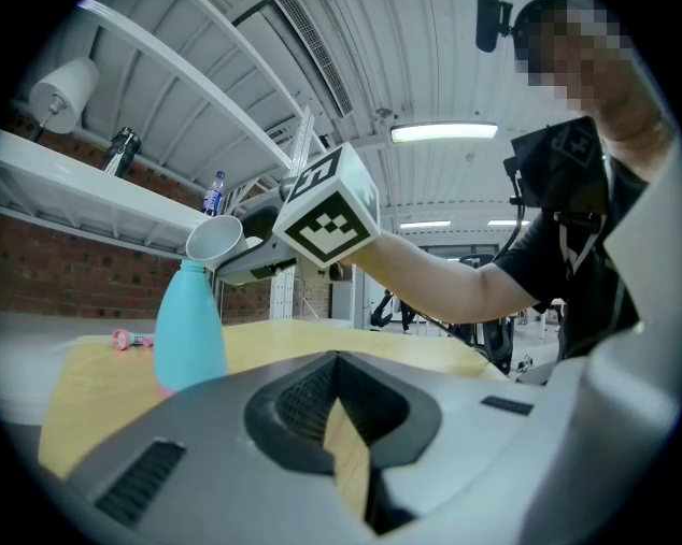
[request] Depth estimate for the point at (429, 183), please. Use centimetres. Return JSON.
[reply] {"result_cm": 259.2}
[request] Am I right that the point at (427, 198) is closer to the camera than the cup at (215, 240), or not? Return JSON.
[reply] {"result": false}
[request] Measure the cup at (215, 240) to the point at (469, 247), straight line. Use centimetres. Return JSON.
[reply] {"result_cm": 613.0}
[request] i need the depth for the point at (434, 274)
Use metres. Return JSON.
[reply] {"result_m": 0.208}
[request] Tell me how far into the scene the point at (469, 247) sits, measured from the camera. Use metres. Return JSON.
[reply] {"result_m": 4.441}
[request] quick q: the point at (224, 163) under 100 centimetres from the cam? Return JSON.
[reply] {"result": true}
